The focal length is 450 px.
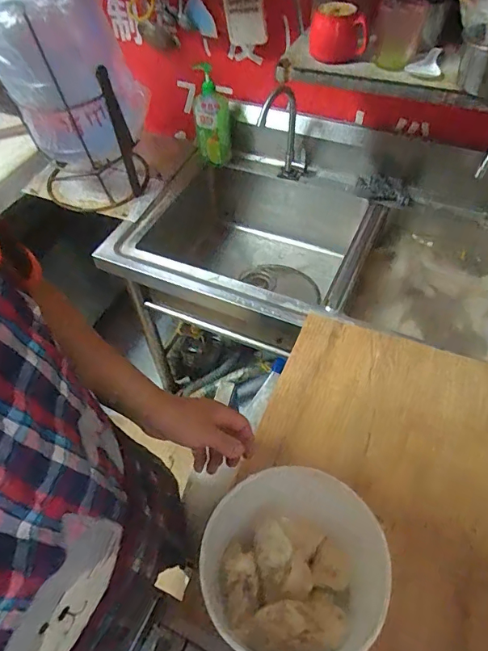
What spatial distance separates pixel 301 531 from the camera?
2.062ft

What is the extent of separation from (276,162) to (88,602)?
3.782 feet

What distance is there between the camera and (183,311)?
4.137ft

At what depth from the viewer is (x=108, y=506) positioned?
38.9 cm

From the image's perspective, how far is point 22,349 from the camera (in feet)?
1.036

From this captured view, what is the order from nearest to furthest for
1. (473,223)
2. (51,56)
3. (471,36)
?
(471,36) < (51,56) < (473,223)

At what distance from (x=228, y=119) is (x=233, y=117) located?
0.021 metres

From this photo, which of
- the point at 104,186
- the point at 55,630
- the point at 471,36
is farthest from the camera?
the point at 104,186

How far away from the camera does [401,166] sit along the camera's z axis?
120.2cm

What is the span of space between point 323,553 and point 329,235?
2.922ft

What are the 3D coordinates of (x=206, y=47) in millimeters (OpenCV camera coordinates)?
(-97, -720, 1175)

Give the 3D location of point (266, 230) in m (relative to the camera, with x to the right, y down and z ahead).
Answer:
(0.068, -0.290, 1.389)

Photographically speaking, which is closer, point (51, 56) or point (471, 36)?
point (471, 36)

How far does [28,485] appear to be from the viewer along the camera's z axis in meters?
0.308

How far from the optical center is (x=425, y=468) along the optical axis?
2.442 feet

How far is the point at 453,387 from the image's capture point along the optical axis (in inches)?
32.46

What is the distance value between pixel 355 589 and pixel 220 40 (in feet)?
3.966

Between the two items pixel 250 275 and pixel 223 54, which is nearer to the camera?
pixel 223 54

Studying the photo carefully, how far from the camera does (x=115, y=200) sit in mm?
1228

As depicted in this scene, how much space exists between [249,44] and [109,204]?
0.540 metres

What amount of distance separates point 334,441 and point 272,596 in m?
0.277

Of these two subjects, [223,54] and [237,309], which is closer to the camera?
[237,309]

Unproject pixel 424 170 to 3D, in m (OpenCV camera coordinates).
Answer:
(0.460, -0.396, 1.157)
